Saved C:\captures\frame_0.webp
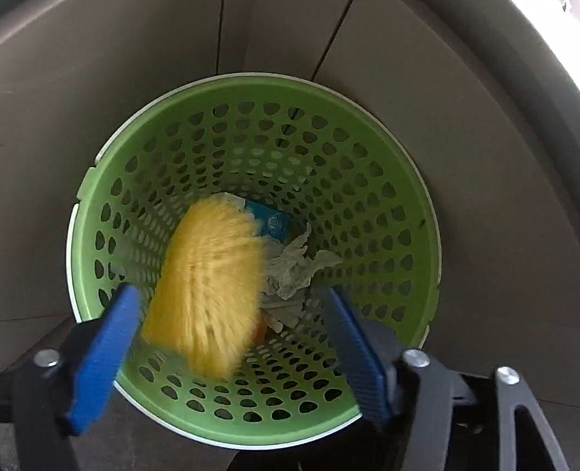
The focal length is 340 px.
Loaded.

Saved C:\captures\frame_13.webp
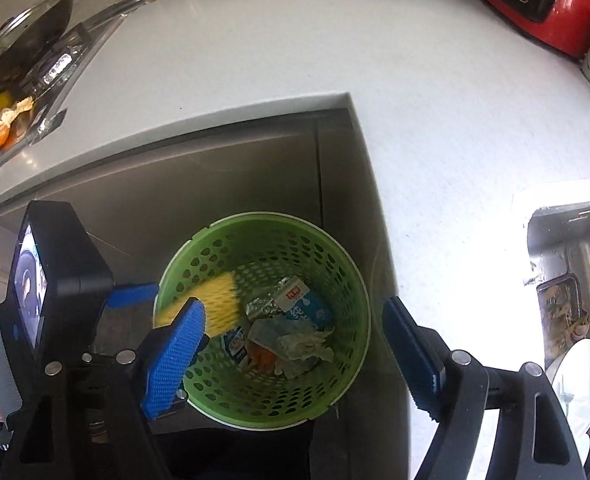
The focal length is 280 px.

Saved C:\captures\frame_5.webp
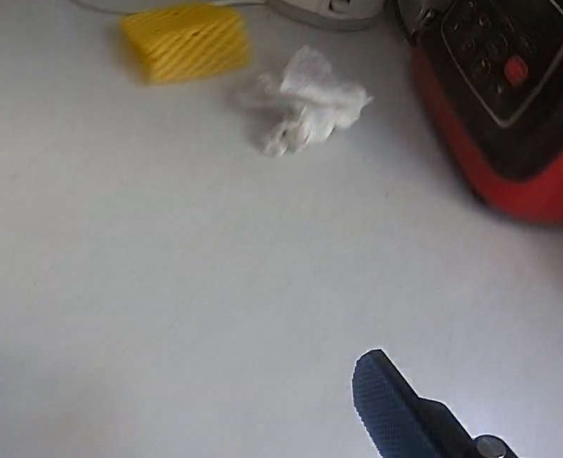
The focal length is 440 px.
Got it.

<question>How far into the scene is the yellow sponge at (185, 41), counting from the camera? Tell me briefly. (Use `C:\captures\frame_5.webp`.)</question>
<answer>That's 30.6 cm.</answer>
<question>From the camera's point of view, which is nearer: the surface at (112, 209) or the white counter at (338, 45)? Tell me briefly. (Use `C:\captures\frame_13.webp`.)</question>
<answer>It's the white counter at (338, 45).</answer>
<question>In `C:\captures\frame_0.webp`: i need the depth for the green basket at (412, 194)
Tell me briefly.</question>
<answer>Roughly 25.4 cm from the viewpoint.</answer>
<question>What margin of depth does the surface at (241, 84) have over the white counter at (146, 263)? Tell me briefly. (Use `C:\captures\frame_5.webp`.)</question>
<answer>Just about 9.8 cm.</answer>
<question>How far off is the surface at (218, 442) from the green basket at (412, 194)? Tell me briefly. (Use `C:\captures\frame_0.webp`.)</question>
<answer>~22.4 cm</answer>
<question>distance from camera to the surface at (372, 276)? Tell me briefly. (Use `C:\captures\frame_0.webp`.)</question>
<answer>Roughly 32.6 cm.</answer>
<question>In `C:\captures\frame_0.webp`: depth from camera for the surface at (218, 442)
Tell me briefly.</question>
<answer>I'd estimate 18.2 cm.</answer>
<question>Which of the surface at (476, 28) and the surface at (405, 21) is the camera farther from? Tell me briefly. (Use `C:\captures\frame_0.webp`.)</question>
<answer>It would be the surface at (405, 21).</answer>
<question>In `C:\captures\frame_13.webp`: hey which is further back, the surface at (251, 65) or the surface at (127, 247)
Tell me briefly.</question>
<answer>My answer is the surface at (127, 247).</answer>
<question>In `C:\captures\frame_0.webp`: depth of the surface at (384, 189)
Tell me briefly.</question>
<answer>Depth: 28.2 cm.</answer>
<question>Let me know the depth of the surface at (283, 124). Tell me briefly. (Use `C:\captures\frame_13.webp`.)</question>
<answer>26.4 cm.</answer>
